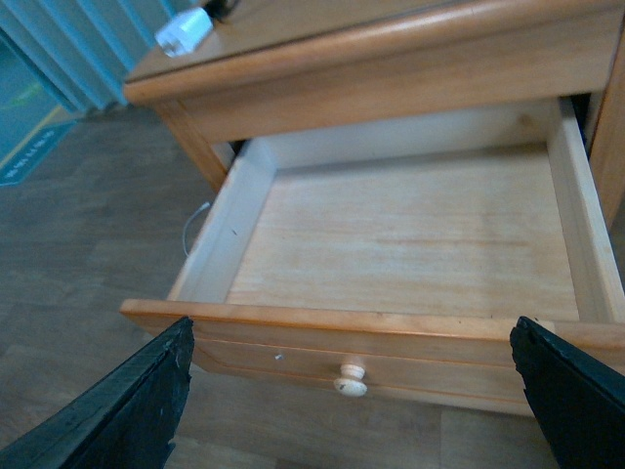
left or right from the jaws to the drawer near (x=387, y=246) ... right
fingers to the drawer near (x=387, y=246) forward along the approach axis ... 28 cm
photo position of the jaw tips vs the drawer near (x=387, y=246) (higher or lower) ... lower
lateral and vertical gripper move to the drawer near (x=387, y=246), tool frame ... right 7 cm / down 14 cm
